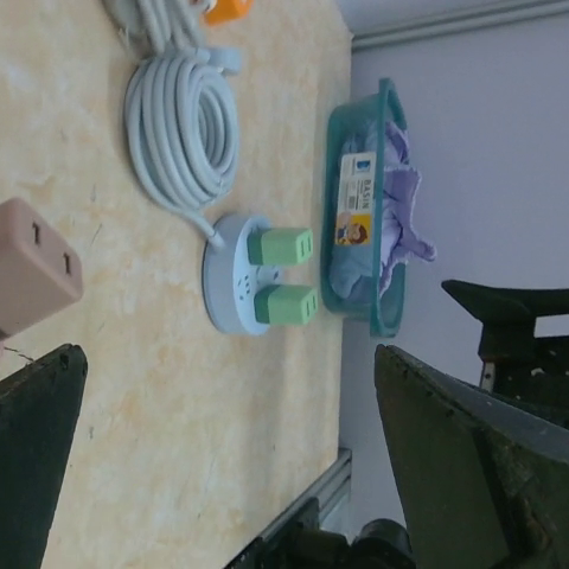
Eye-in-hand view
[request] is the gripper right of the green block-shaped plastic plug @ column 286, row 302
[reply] No.
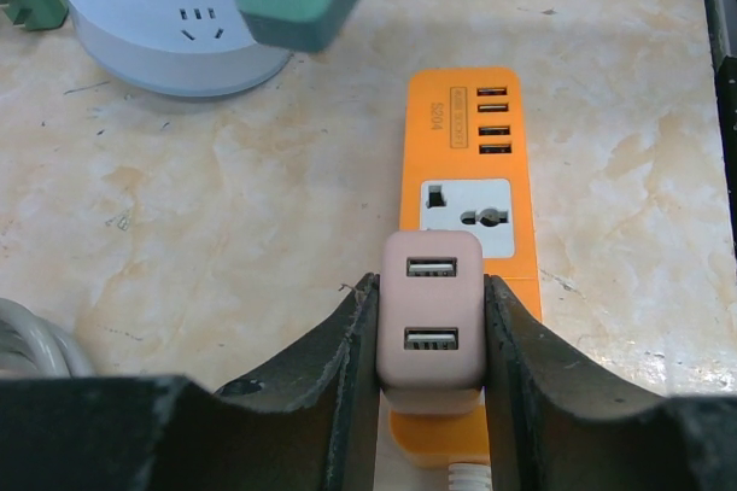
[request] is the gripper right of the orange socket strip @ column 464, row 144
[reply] No.
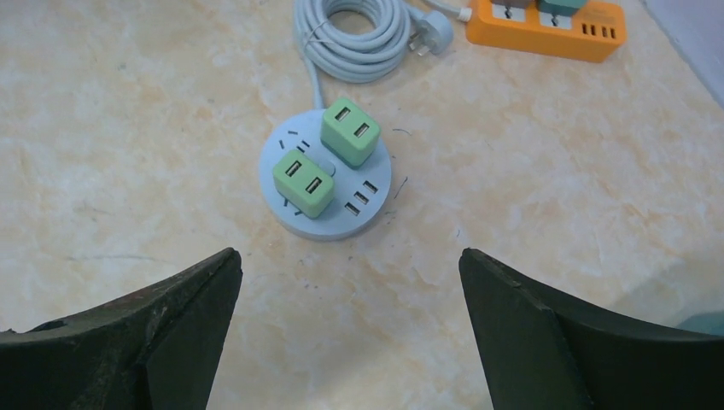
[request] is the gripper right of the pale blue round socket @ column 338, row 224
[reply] Yes.
